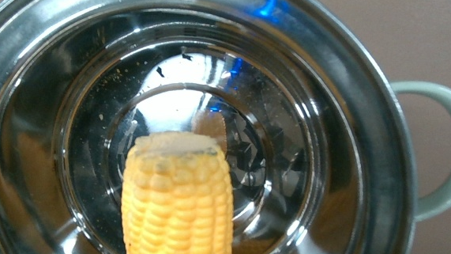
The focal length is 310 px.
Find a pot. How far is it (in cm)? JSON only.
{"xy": [89, 62], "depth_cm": 19.6}
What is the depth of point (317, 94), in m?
0.17
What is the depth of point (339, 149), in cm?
17.5
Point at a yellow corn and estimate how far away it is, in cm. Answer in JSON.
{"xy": [177, 196], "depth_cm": 9.8}
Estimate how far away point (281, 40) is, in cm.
13.8
